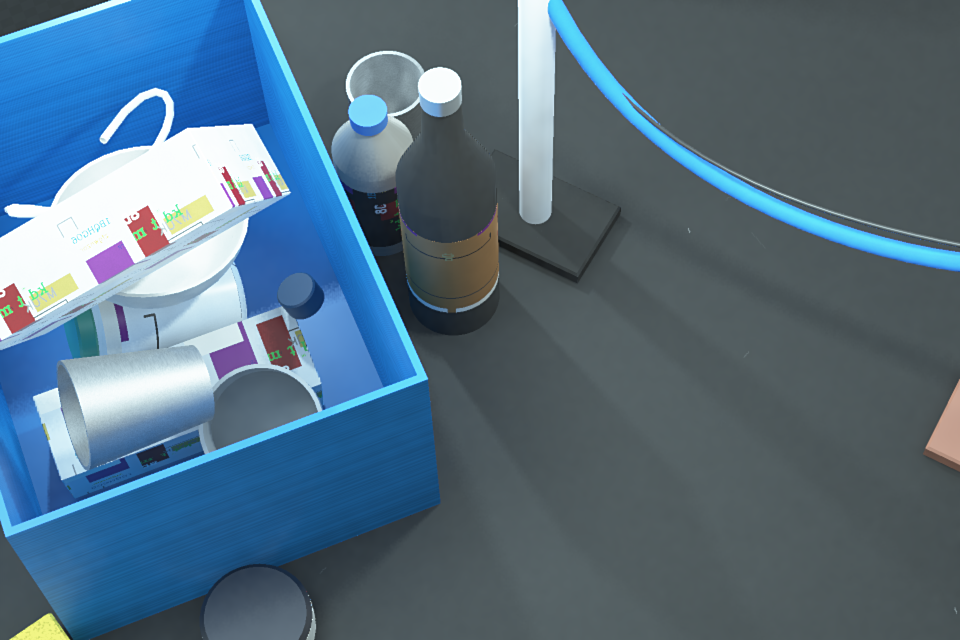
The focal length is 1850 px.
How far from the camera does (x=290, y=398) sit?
4.703 ft

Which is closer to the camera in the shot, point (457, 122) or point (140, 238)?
point (140, 238)

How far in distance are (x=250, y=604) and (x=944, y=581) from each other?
1.743 feet

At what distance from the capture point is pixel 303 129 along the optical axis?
1407 millimetres

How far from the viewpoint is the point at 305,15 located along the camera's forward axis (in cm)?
170.0

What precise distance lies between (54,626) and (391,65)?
21.37 inches

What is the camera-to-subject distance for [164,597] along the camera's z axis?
1.410 meters

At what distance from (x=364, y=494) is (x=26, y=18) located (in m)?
0.848

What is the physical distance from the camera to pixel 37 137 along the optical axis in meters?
1.531

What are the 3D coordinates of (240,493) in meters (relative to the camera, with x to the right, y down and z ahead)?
(-0.169, 0.122, 1.310)

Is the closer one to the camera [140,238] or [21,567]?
[140,238]

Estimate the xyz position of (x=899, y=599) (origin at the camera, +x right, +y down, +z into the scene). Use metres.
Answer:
(0.322, 0.214, 1.422)

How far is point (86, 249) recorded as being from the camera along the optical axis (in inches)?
47.08

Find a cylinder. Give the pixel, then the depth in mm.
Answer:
(300, 295), 1438 mm

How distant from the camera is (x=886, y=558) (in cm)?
143.8

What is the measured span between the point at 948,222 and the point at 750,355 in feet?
0.712

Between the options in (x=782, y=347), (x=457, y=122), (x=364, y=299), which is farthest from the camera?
(x=782, y=347)

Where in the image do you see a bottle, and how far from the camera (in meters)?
(372, 170), 1.469 meters

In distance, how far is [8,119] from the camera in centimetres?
149.7
